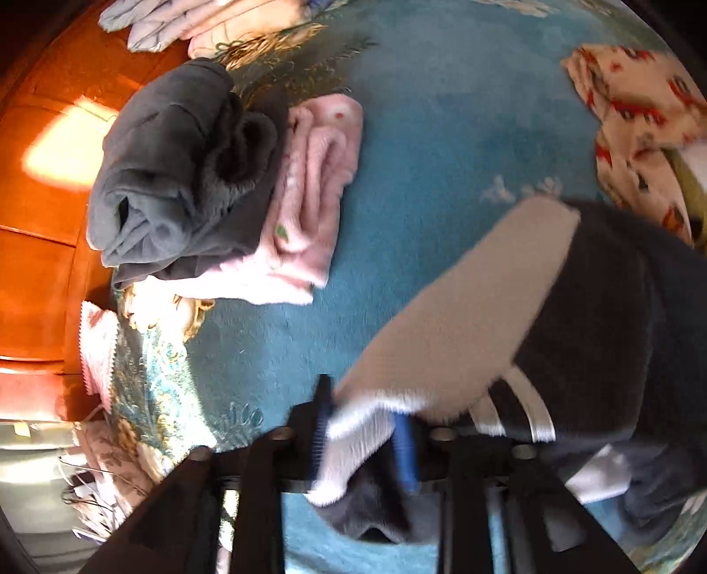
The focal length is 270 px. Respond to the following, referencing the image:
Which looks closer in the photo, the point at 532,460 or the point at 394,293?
the point at 532,460

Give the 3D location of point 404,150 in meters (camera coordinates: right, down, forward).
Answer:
(0.045, -0.144, 0.221)

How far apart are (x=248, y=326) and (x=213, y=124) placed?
19.2 cm

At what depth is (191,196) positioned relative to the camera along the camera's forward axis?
148 mm

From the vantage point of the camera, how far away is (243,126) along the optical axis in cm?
17.1

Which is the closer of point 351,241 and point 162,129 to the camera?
point 162,129

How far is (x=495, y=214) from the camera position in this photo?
19.0 centimetres

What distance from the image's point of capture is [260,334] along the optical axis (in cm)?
25.2

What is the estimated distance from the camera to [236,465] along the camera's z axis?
0.219ft

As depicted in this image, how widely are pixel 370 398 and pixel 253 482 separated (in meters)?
0.058

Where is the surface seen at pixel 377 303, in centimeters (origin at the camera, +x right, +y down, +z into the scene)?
(1.7, -0.1, 21.5)

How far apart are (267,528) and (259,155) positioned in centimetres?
21.8

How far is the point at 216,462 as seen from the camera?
66 millimetres

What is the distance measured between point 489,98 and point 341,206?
0.656 ft

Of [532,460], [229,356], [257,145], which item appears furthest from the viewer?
[229,356]

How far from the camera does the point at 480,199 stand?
19.5cm

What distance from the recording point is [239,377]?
257 millimetres

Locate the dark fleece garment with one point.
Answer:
(609, 318)

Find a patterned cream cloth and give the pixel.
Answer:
[636,115]
